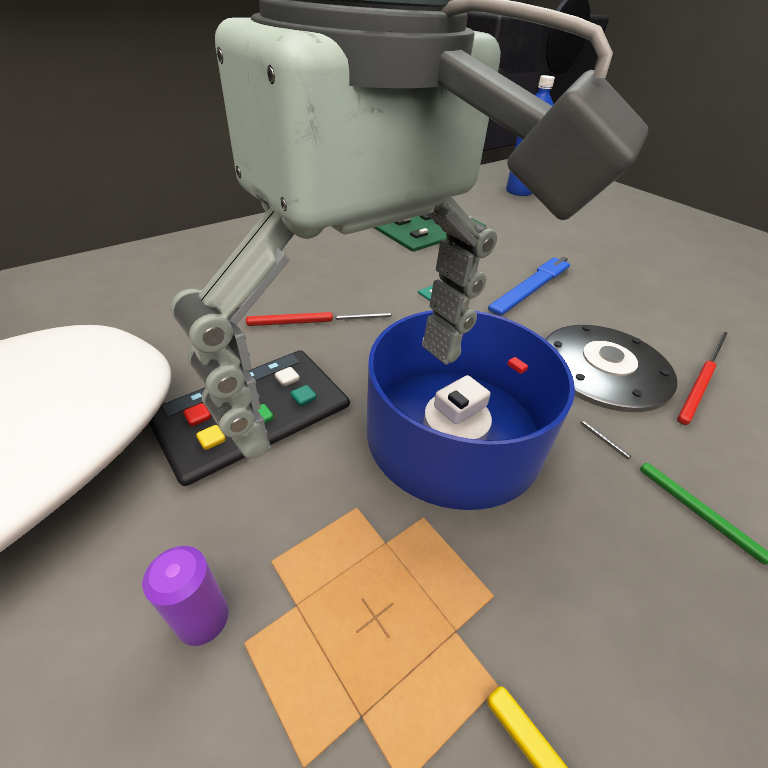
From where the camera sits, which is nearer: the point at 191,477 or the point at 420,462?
the point at 420,462

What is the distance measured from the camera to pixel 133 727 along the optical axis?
326mm

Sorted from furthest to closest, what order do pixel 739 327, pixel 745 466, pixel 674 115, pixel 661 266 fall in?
pixel 674 115 → pixel 661 266 → pixel 739 327 → pixel 745 466

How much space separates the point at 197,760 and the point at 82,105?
211.8 cm

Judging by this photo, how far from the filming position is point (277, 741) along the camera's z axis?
1.064 ft

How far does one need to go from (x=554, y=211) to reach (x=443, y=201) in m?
0.087

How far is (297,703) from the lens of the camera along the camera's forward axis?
0.339m

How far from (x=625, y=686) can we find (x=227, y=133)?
2.331m

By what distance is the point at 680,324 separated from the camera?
2.485 feet

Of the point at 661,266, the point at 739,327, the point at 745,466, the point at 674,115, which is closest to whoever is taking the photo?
the point at 745,466

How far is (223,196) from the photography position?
7.053 ft

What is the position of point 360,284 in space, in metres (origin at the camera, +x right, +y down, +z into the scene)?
(-0.043, -0.181, 0.805)

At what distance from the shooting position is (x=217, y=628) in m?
0.368

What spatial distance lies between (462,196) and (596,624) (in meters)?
1.038

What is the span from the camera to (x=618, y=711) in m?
0.347

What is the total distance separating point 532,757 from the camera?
12.33 inches

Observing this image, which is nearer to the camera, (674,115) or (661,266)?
(661,266)

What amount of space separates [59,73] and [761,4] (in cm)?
278.9

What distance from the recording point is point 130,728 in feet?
1.069

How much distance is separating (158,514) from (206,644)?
0.145m

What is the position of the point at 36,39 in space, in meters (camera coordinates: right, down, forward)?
(-1.170, -1.159, 1.487)

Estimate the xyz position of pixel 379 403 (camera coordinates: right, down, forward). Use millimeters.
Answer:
(-5, 20, 447)

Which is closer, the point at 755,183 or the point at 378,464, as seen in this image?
the point at 378,464
